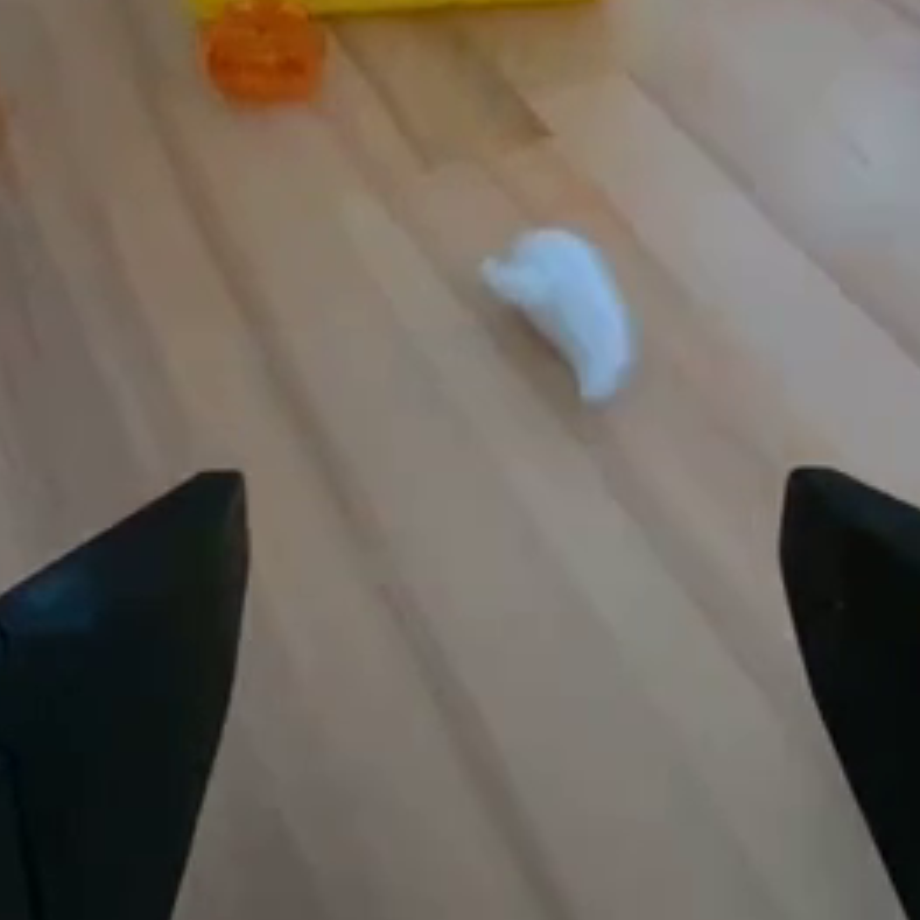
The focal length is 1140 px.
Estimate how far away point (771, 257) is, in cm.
19.3
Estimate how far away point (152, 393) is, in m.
0.167
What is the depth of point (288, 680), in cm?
13.9
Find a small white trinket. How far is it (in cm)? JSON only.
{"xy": [550, 278], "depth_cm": 17.1}
